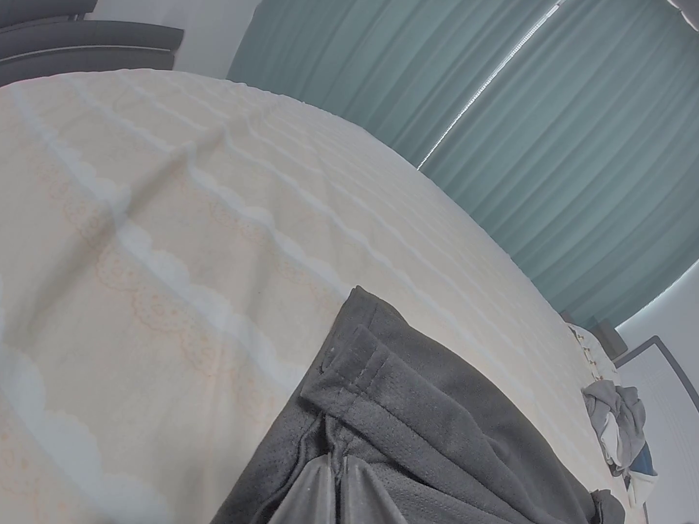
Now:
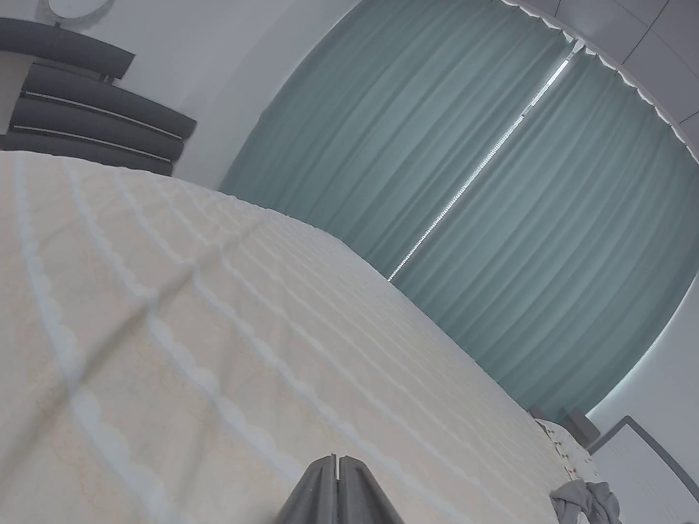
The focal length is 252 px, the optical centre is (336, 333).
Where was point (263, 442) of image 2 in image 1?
[326, 273]
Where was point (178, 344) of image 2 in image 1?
[224, 187]
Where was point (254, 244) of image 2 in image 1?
[277, 121]
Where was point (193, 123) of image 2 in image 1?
[180, 32]
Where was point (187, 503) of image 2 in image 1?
[256, 320]
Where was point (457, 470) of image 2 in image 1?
[504, 337]
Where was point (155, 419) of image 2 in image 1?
[211, 246]
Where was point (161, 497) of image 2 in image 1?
[227, 314]
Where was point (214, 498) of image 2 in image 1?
[284, 317]
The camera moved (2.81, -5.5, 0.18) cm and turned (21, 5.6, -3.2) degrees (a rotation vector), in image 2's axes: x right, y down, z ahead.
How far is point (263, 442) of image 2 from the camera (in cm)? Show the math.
In image 1: (326, 273)
Lens distortion: too large to triangulate
Estimated depth ≈ 16.3 cm
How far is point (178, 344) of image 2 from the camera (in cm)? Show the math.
In image 1: (224, 187)
Lens distortion: too large to triangulate
Estimated depth ≈ 17.1 cm
